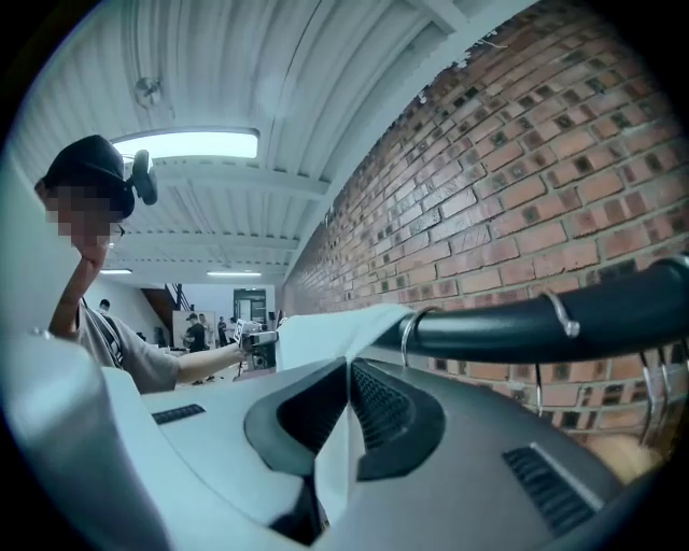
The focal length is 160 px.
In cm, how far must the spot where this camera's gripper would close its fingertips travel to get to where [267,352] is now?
40.0

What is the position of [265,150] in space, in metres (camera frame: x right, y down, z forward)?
(-0.713, -1.137, 1.108)

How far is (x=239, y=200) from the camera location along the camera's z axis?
1669 mm

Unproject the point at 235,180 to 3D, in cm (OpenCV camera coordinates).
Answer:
(-102.5, -91.6, 117.8)

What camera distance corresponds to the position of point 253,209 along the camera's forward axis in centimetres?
188.0

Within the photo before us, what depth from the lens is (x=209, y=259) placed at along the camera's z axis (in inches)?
124.35

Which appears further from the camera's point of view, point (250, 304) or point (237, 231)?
point (250, 304)

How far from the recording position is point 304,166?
1.372 metres

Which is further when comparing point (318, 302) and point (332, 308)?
point (318, 302)

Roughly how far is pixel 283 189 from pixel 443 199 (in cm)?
148.3

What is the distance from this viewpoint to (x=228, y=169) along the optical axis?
3.755 ft

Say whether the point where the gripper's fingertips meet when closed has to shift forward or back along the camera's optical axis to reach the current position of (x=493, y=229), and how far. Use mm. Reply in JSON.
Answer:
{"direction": "forward", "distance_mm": 222}

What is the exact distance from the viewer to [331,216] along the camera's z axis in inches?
52.05

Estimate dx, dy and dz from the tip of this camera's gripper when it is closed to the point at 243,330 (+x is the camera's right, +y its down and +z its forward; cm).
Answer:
(-29.3, 9.6, 30.9)

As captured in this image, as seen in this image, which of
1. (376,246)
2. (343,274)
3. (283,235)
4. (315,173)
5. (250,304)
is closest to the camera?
(376,246)

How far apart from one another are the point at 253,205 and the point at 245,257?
6.500ft

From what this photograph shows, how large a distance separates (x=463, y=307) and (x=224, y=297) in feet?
19.946

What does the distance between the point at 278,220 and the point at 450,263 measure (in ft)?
7.805

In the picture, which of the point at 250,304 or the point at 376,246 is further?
the point at 250,304

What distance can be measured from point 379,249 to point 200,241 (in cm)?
304.7

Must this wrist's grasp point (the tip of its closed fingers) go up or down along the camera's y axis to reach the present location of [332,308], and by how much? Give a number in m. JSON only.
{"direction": "down", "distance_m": 0.173}

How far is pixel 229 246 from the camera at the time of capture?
246.9 centimetres

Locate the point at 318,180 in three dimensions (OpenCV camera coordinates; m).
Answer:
(-0.307, -1.066, 1.561)

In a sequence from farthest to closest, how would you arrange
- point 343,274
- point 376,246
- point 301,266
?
point 301,266
point 343,274
point 376,246

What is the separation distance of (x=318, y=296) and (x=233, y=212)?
169.1 cm

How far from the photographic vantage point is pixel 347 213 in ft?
3.485

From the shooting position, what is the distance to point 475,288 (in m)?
0.377
